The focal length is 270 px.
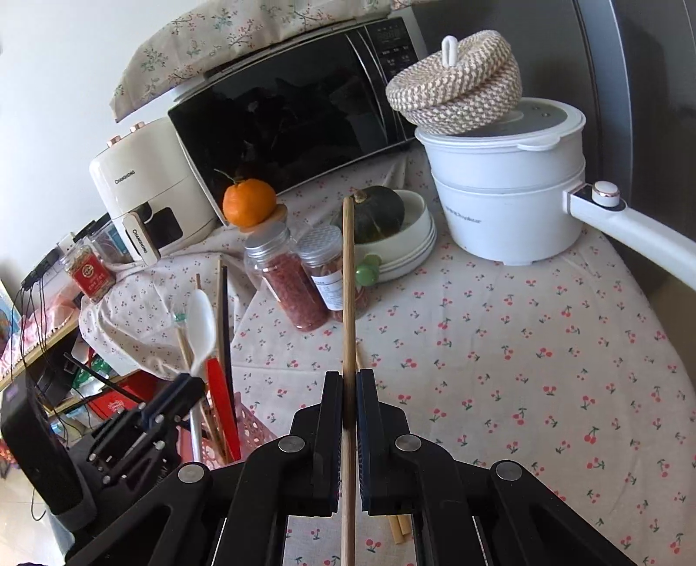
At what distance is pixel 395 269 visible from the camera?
0.435 metres

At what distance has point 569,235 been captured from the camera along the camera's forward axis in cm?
35.0

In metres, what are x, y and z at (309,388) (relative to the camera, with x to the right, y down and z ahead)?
(-0.048, 0.114, 0.374)

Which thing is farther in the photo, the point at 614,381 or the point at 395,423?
the point at 614,381

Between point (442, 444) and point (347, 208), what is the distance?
0.755 feet

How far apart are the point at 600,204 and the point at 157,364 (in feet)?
2.933

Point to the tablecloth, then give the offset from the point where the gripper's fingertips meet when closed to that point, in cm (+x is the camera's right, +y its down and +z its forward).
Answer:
(522, 348), offset (18.5, 2.4, 18.0)

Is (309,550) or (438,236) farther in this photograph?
(438,236)

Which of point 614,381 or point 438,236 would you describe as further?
point 438,236

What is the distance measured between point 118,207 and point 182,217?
0.159 metres

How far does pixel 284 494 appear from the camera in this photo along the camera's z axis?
0.207 feet

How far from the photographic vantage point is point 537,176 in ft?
0.971

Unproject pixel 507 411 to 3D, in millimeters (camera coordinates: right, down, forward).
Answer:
(150, 113, 266)

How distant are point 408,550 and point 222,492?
0.229 m

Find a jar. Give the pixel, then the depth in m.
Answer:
(285, 279), 0.396 m

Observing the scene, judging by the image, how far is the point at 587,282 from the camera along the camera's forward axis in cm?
32.8

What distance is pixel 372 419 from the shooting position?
0.287 ft

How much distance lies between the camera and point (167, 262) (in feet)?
2.014

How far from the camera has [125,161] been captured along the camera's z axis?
49.5 centimetres
